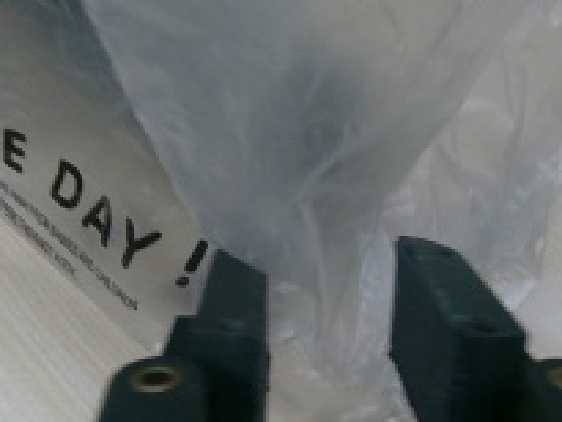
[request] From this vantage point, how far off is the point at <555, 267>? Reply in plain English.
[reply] Relative to the camera, the point at <555, 267> sits at a depth of 0.180 m.
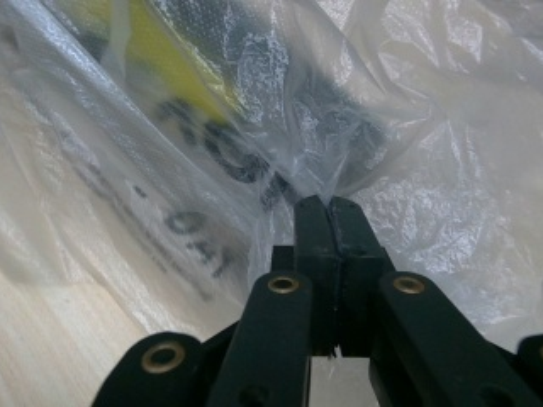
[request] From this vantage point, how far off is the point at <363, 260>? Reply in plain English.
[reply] Relative to the camera, the point at <363, 260> sits at a depth of 0.077 m.
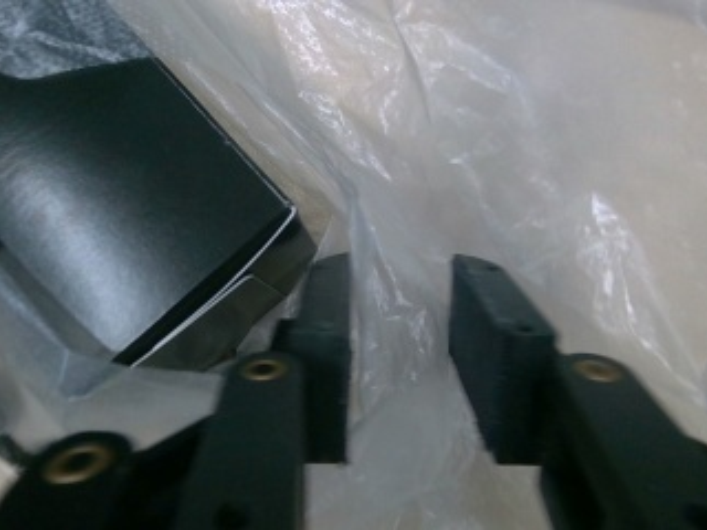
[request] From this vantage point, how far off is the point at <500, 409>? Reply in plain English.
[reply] Relative to the camera, the point at <500, 409> sits at a depth of 0.077 m.
